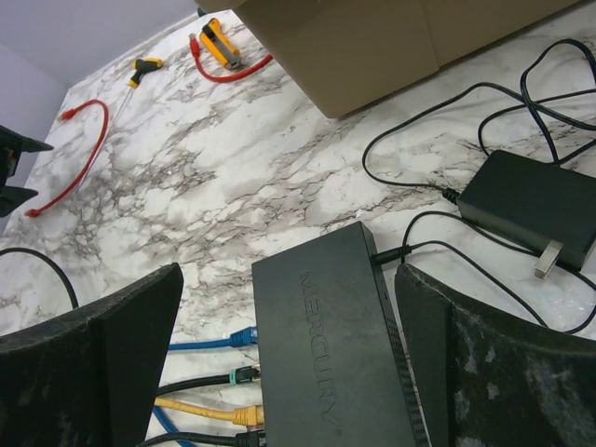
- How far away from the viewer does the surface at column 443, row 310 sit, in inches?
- That's 3.8 in.
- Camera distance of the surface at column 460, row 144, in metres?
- That's 0.277 m.
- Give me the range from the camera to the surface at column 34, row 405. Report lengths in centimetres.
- Depth: 6.8 cm.
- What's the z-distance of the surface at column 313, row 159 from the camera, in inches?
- It's roughly 13.7 in from the lens.
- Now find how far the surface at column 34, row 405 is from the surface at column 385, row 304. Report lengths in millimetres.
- Roughly 204 mm in a straight line.
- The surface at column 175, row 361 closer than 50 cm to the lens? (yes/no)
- yes
